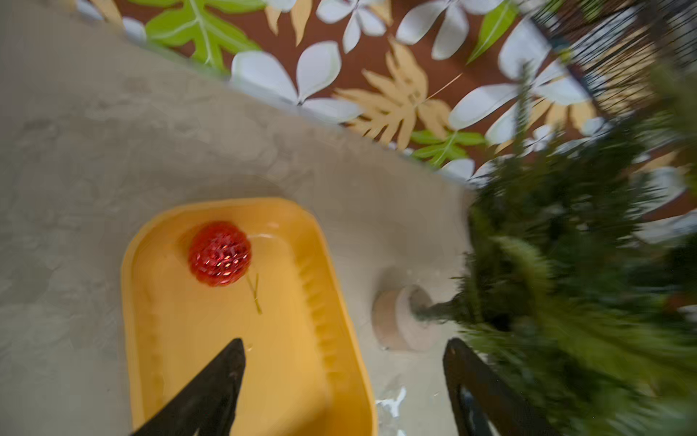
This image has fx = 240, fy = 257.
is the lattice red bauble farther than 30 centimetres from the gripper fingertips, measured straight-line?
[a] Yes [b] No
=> [b] No
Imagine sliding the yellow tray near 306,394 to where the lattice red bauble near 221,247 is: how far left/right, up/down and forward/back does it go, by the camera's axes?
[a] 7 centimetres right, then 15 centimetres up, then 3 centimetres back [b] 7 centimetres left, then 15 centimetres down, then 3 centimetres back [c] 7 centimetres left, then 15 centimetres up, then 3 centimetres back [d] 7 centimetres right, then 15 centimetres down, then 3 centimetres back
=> [c] 7 centimetres left, then 15 centimetres up, then 3 centimetres back
